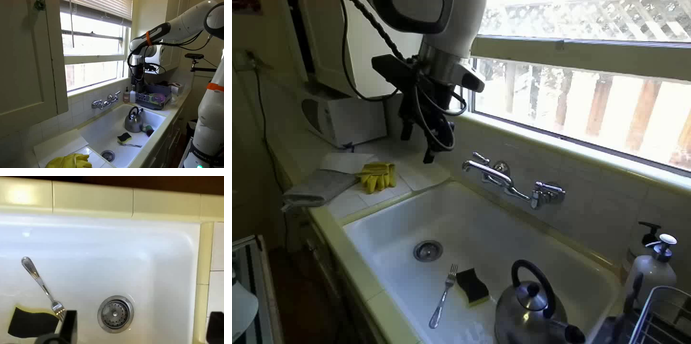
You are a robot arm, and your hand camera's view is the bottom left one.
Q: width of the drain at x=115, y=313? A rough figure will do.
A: I'd say 0.11 m.
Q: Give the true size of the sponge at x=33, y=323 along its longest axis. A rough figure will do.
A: 0.12 m end to end.
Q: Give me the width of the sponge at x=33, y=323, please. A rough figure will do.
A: 0.07 m
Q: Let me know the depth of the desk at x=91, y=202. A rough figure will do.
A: Maybe 0.45 m.
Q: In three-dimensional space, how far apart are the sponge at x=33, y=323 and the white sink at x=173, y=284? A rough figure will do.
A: About 0.39 m apart.
